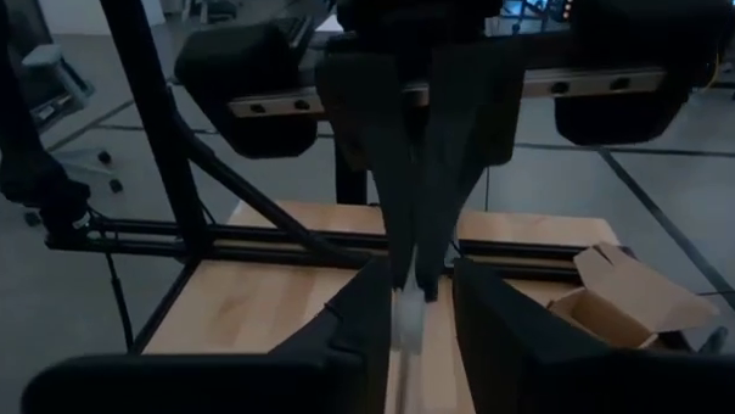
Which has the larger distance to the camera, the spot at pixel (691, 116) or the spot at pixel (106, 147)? the spot at pixel (691, 116)
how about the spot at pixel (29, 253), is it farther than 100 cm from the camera yep
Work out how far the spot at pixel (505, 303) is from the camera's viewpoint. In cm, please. ~7 cm
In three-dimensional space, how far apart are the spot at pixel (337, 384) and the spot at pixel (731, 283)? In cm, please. ~223 cm
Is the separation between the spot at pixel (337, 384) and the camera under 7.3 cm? yep
